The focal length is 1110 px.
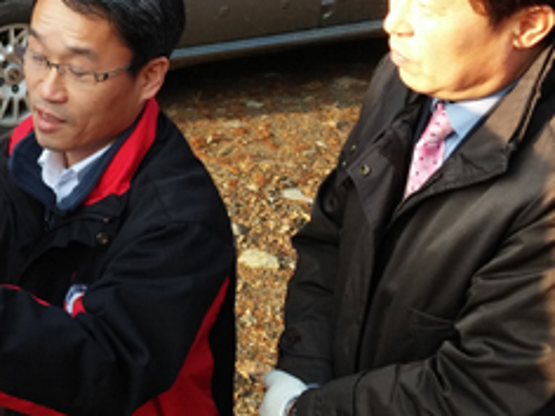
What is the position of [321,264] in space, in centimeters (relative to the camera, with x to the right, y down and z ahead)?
(9, 12, 234)

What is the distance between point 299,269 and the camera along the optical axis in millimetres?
2383

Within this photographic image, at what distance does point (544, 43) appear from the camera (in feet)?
6.43

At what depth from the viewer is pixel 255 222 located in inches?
191

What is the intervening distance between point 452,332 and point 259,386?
75.5 inches

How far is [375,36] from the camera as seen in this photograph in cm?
652

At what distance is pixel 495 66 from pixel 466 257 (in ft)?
1.06

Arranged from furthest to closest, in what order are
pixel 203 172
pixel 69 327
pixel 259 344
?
pixel 259 344, pixel 203 172, pixel 69 327

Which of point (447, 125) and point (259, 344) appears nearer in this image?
point (447, 125)

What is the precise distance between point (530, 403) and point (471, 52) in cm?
57

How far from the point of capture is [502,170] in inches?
73.0

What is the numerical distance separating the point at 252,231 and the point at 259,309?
1.97ft

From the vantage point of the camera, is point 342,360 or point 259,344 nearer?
point 342,360

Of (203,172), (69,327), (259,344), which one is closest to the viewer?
(69,327)

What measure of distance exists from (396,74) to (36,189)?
31.2 inches

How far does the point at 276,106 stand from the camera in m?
6.03

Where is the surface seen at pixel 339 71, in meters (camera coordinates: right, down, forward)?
(0.36, -0.80, 6.61)

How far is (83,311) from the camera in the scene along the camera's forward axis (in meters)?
1.67

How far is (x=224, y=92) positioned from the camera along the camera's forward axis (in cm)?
614

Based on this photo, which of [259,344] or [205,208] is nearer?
[205,208]

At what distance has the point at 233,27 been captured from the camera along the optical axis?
5.55 m

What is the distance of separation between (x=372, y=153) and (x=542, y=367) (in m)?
0.48

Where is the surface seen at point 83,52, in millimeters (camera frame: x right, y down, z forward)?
(-323, -260, 1827)
